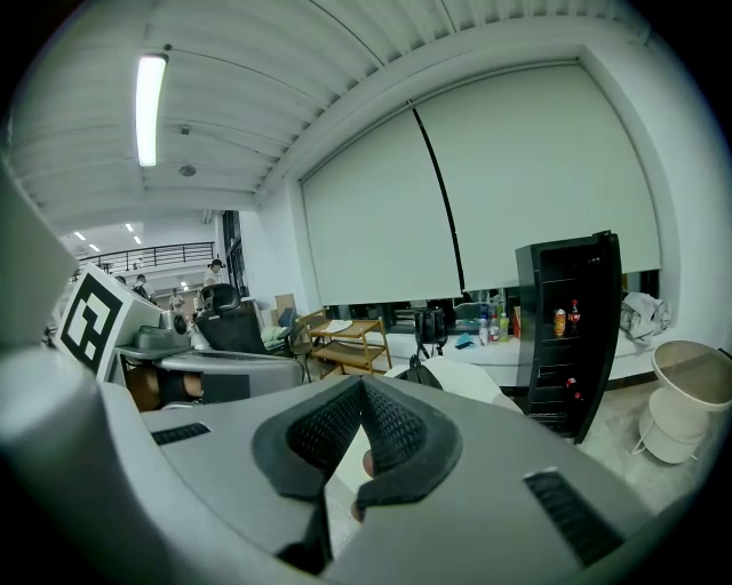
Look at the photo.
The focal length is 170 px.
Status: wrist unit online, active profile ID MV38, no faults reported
Query: Depth-wise, the spot at (392, 337) or the seat at (479, 379): which comes first?
Result: The seat at (479, 379).
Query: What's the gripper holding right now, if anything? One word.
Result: Nothing
Query: distance between the seat at (479, 379) and the spot at (419, 374)?
Result: 0.32 m.
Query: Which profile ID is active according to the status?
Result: The active profile ID is MV38.
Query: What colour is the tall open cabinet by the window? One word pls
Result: Black
Query: How much extra depth does the spot at (323, 313) have over the spot at (419, 374)?
Result: 1.08 m.
Query: Estimate the camera's range to the spot at (353, 303).
Result: 1.84 m.
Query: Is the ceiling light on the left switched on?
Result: Yes, it's lit.
